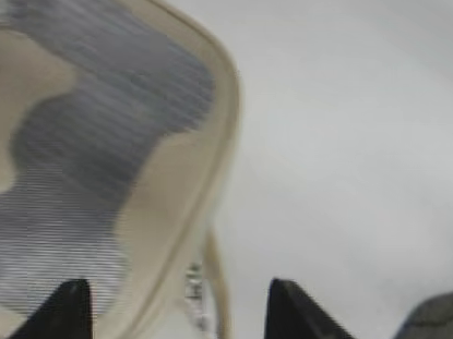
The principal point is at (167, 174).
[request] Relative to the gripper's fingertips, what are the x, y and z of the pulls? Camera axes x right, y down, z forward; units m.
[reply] (0.017, 0.043, 0.243)
